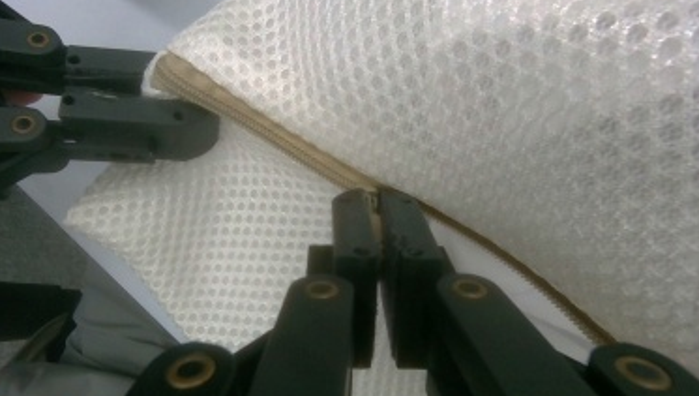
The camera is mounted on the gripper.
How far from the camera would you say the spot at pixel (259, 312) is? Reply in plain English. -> 5.1 inches or so.
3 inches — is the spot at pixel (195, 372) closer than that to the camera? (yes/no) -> Yes
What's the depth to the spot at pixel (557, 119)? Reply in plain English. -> Roughly 3.6 inches.
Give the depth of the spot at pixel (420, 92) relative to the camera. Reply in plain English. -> The camera is 4.1 inches from the spot at pixel (420, 92).
